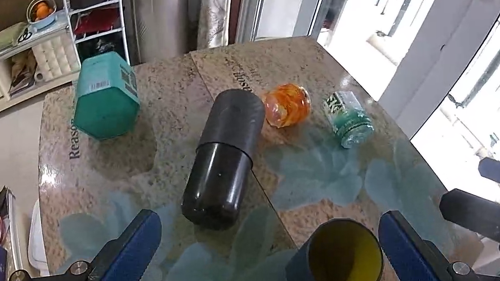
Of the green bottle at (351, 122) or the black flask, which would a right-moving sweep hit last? The green bottle
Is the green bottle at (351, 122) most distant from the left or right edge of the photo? Left
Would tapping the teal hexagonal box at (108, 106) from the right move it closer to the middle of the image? No
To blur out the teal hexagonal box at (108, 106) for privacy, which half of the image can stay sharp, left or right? Right
